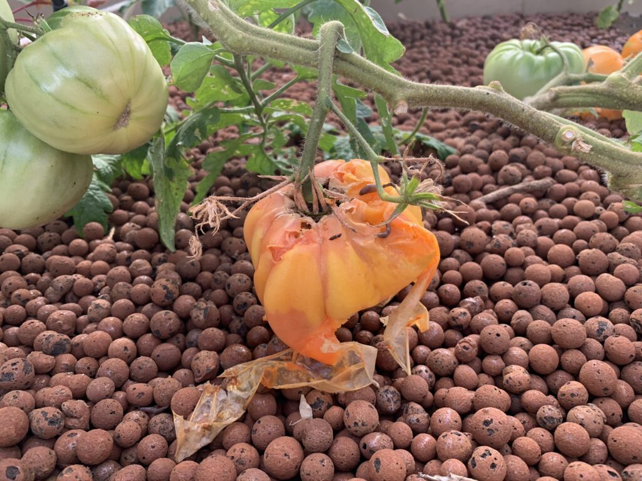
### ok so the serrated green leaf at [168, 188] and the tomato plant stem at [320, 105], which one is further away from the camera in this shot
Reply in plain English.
Between the serrated green leaf at [168, 188] and the tomato plant stem at [320, 105], the more distant from the lens is the serrated green leaf.

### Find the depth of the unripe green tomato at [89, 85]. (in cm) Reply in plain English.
Seen from the camera, the unripe green tomato at [89, 85] lies at a depth of 35.2 centimetres.

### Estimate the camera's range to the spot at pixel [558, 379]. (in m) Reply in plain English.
The camera sees the spot at pixel [558, 379] at a depth of 0.381 metres.

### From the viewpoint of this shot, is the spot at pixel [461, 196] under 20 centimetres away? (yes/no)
No

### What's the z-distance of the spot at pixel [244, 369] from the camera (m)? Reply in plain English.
In camera coordinates, the spot at pixel [244, 369] has a depth of 0.380 metres.

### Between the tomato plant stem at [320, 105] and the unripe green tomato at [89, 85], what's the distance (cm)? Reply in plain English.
The segment joining the tomato plant stem at [320, 105] and the unripe green tomato at [89, 85] has a length of 10.2 centimetres.

